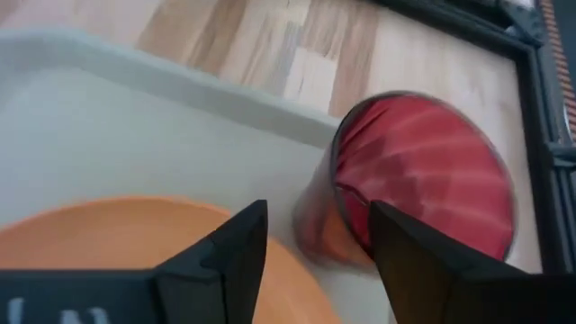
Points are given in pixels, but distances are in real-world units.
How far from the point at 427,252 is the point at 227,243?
47mm

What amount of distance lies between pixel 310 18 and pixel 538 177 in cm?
24.8

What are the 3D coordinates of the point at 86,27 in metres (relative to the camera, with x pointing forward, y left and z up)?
(0.208, 0.148, 0.098)

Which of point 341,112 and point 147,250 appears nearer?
point 147,250

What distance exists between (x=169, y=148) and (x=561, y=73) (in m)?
0.394

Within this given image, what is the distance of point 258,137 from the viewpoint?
0.208 metres

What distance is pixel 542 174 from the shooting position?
0.857 feet

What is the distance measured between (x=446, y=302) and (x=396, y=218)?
0.029 m

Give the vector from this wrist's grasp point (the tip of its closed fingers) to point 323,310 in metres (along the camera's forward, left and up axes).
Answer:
(0.040, -0.004, -0.056)

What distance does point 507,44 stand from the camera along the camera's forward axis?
31.1 centimetres

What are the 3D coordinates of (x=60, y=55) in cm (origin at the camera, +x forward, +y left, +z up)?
(19.6, 15.8, 7.3)

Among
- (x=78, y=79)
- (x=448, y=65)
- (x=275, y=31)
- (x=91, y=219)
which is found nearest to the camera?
(x=91, y=219)

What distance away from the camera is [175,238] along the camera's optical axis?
0.475 feet

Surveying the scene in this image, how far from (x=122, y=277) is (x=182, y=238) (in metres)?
0.118

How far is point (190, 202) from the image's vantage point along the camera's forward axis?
0.489 ft

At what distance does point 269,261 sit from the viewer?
0.153 metres

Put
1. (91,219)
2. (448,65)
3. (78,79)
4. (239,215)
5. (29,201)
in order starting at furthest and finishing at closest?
(448,65) > (78,79) > (29,201) > (91,219) > (239,215)

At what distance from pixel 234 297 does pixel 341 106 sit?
0.192m

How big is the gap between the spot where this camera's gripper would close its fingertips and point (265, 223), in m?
0.025

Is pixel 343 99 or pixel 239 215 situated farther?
pixel 343 99

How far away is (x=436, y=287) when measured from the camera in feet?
0.213

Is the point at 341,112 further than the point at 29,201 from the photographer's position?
Yes

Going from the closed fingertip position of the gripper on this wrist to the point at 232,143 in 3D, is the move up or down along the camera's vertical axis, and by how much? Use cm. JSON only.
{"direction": "up", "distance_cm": 3.2}

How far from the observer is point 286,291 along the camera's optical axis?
15.2 centimetres

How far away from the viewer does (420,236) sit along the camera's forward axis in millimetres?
75

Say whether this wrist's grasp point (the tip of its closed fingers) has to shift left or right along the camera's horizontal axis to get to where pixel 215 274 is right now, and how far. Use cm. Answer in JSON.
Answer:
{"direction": "left", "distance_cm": 2.6}

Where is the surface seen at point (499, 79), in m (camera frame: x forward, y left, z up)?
(0.294, -0.206, 0.085)
